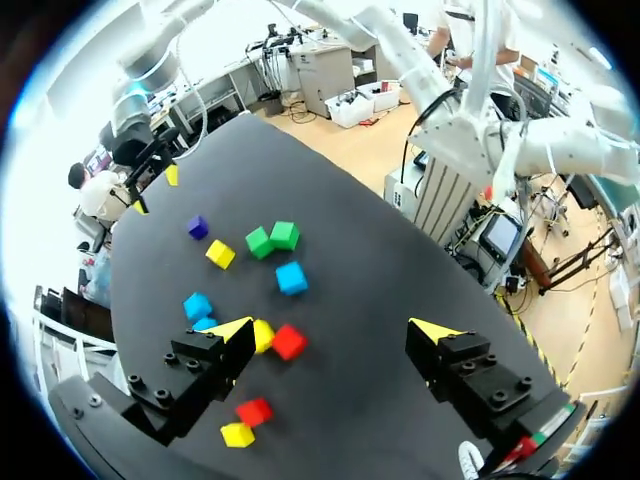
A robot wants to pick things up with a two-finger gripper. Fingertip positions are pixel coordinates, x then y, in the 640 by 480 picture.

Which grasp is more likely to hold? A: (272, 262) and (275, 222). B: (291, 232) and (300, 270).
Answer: A

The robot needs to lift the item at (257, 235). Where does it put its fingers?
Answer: [[276, 220], [279, 263]]

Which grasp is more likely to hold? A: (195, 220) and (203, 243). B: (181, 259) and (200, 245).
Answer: A

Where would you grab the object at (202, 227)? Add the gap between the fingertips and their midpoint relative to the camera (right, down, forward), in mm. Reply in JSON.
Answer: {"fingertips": [[190, 236], [210, 222]], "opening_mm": 53, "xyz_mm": [-255, -30, 359]}

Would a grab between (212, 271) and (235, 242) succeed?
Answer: Yes

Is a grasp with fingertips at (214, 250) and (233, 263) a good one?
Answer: Yes

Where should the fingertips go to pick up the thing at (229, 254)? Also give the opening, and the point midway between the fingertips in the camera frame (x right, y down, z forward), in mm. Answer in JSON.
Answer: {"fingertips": [[213, 273], [233, 240]], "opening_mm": 66, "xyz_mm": [-178, 20, 321]}

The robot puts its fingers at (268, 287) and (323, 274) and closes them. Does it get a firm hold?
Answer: Yes

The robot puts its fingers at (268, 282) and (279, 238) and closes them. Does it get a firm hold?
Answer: No

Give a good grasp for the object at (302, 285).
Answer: [[277, 289], [312, 273]]

